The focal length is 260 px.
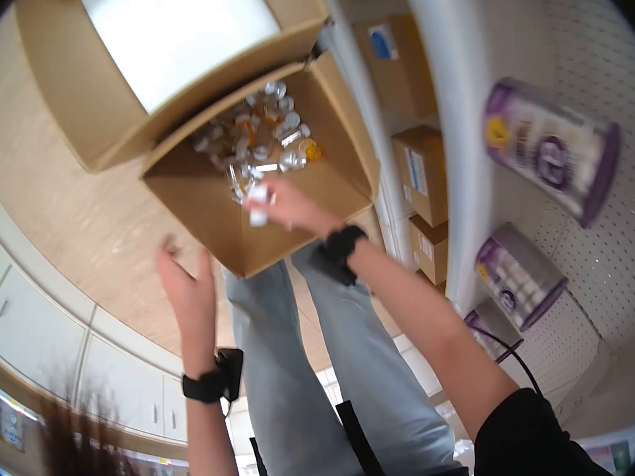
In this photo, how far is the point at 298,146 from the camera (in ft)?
2.27

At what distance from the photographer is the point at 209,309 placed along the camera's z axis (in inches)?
9.84

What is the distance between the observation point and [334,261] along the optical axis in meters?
0.30

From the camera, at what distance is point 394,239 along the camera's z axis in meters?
0.78

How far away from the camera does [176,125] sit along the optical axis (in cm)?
33.0

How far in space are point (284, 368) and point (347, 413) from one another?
0.461ft

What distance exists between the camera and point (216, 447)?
19.3cm

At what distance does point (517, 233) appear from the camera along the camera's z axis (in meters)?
0.34

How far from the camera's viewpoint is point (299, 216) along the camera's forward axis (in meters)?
0.32

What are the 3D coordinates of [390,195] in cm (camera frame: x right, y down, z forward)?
(19.9, -11.6, 66.7)

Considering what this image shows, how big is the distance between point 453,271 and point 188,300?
0.44m

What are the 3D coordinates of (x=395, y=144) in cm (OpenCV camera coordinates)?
(19.8, -23.8, 59.2)

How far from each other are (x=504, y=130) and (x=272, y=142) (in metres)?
0.55

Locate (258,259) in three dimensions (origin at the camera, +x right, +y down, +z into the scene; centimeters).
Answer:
(-11.2, 4.0, 47.4)

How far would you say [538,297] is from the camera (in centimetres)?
28.2
